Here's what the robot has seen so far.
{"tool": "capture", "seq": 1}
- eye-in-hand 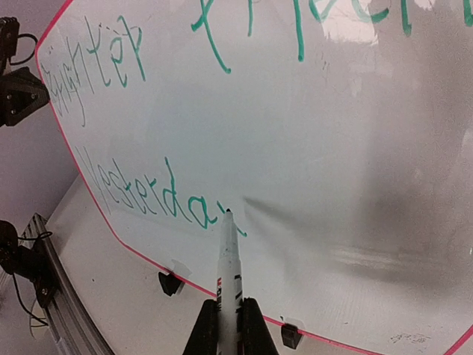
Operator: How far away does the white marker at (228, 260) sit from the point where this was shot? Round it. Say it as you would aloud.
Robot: Ten centimetres.
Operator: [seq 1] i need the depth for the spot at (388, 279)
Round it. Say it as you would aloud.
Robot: Eleven centimetres.
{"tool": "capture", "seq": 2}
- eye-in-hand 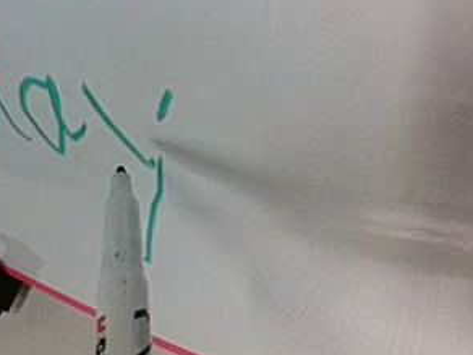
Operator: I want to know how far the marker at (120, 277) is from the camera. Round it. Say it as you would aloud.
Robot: Ten centimetres.
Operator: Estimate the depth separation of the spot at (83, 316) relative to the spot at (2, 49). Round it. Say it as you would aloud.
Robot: Thirteen centimetres.
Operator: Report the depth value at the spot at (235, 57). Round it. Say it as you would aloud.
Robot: Eleven centimetres.
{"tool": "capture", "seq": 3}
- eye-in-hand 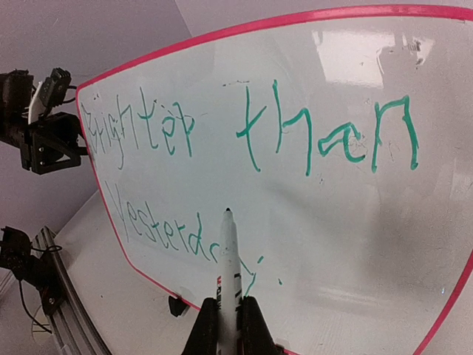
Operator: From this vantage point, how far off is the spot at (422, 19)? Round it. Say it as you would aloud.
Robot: Seven centimetres.
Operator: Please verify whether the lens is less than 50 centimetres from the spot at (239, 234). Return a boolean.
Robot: True
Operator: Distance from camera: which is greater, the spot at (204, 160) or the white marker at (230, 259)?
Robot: The spot at (204, 160).
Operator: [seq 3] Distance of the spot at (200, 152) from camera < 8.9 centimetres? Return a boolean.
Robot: False
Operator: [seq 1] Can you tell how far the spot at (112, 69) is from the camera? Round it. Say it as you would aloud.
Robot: Fifteen centimetres.
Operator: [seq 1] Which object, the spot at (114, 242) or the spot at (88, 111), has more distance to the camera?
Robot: The spot at (114, 242).
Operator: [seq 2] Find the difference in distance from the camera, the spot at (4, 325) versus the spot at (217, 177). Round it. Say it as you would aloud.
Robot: Fifteen centimetres.
